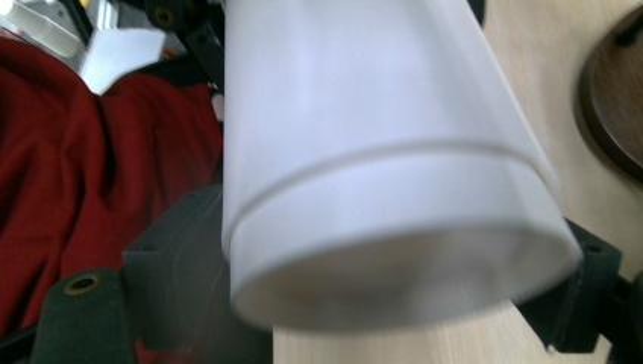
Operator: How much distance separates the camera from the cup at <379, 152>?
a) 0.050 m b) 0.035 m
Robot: a
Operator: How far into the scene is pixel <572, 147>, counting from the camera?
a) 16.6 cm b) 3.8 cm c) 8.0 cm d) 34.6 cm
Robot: a
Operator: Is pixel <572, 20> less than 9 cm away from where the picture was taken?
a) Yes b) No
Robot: b
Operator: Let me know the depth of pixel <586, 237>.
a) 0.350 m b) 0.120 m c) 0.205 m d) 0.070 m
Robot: d
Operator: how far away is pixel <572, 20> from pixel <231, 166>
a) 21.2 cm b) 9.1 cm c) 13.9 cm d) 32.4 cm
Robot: a
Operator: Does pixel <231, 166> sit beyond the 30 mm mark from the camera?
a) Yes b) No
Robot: a
